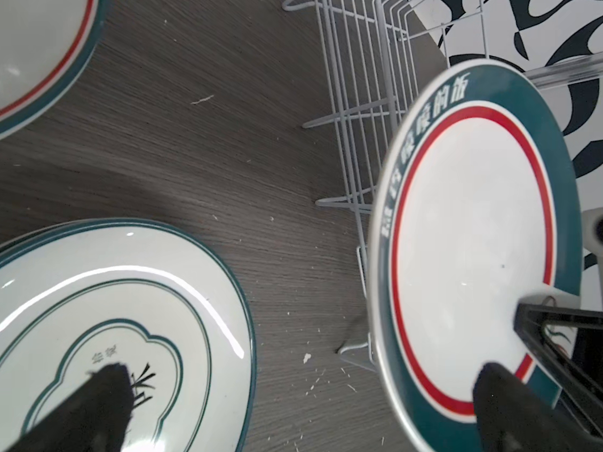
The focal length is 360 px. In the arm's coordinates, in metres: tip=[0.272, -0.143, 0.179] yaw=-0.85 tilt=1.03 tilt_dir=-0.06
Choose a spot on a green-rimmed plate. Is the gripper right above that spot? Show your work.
Green-rimmed plate: pixel (101, 292)
Going straight down, the gripper lands at: (101, 327)
Offset right in the picture: about -0.002 m
Offset up in the picture: about 0.015 m
Picture right, in the arm's axes = (cos(yaw), sin(yaw)) = (cos(-0.85), sin(-0.85)) = (0.660, -0.751)
Picture up, in the arm's axes = (-sin(yaw), cos(yaw)) = (0.751, 0.660)
Move = offset right * picture right + offset up * picture up = -0.002 * (0.660, -0.751) + 0.015 * (0.751, 0.660) = (0.010, 0.011) m
Target = tip + move = (0.272, -0.143) + (0.010, 0.011) = (0.282, -0.132) m
Length of the move = sqrt(0.010^2 + 0.011^2) = 0.015 m
Lined up (within 0.02 m)? 0.015 < 0.02, so yes
